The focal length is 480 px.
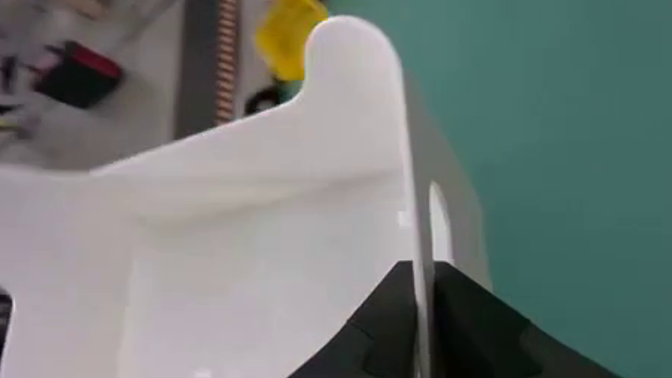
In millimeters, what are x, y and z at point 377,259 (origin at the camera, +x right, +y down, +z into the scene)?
(17, 28, 194)

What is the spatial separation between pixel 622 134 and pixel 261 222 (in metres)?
0.393

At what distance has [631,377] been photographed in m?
0.379

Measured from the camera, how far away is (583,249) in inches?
17.29

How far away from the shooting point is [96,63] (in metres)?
3.223

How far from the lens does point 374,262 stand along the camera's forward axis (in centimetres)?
19.4

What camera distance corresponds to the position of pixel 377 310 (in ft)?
0.254

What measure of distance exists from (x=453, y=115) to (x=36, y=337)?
0.483 m

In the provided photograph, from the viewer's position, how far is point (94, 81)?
10.664 ft

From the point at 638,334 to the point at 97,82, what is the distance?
3.479 metres

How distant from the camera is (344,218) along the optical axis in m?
0.207

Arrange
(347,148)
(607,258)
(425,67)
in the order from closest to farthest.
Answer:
(347,148)
(607,258)
(425,67)

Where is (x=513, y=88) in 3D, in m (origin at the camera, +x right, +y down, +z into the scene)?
(0.208, -0.118, 0.550)

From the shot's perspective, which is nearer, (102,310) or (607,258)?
(102,310)

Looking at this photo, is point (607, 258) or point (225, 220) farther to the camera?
point (607, 258)

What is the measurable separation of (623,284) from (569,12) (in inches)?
12.54

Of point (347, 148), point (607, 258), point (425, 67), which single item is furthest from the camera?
point (425, 67)

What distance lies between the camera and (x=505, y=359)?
61mm

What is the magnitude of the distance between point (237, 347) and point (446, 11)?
0.583m

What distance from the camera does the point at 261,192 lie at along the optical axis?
22.8 cm

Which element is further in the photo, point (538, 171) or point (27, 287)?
point (538, 171)

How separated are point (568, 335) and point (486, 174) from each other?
0.192 meters

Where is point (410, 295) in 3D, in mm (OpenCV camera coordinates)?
(13, 19, 84)
